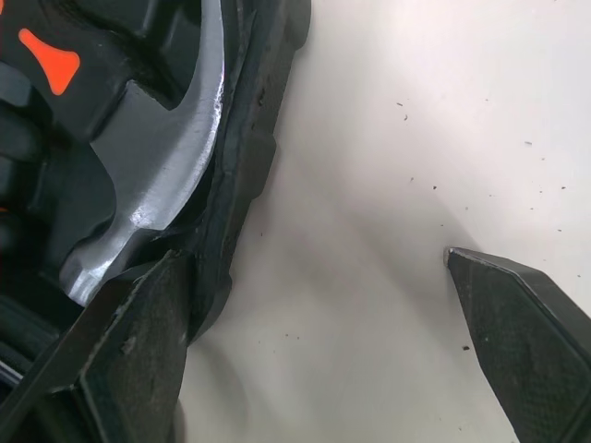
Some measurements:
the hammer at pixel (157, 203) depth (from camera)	9 centimetres
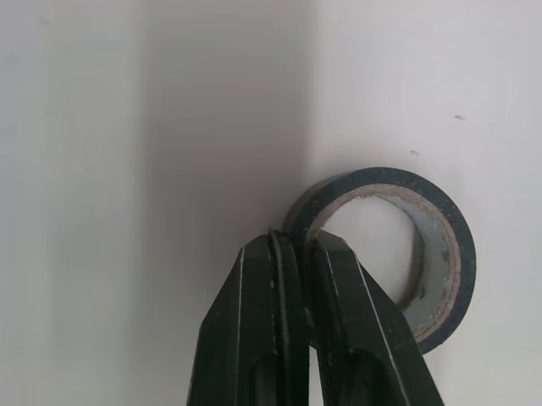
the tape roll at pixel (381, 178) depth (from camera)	9 centimetres
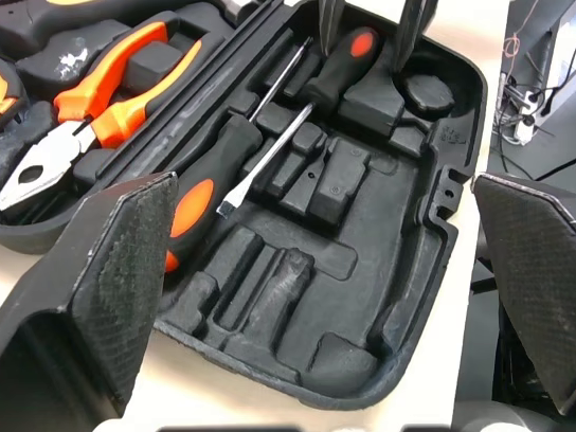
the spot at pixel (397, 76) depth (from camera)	28 centimetres
